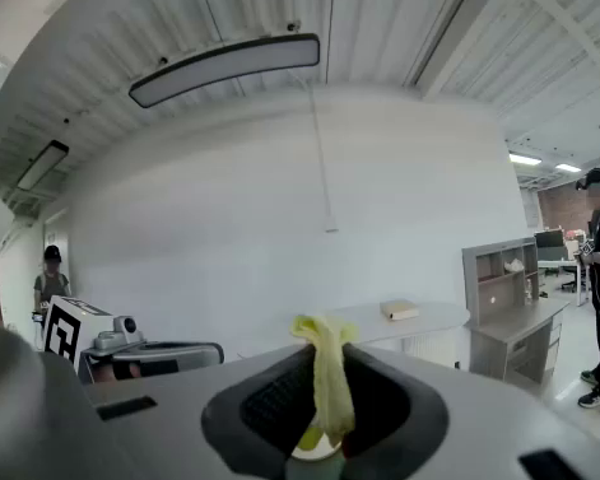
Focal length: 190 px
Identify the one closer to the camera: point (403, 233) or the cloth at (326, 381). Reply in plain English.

Of point (403, 233) and the cloth at (326, 381), the shallower in depth is the cloth at (326, 381).

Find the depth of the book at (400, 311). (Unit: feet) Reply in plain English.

Along the camera's viewing axis, the book at (400, 311) is 2.7 feet out.

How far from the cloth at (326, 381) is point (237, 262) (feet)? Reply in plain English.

In the real scene, point (237, 262) and the cloth at (326, 381) are separated by 4.3 feet, point to point.

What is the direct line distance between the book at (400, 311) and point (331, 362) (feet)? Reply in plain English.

Going straight from the book at (400, 311) to point (331, 362) covers 3.0 feet.

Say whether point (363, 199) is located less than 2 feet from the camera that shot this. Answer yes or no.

No

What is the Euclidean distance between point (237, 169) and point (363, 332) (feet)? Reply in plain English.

Between point (237, 169) and point (363, 332), the distance is 4.4 feet.

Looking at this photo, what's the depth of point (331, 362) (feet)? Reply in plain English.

Along the camera's viewing axis, point (331, 362) is 0.3 feet out.

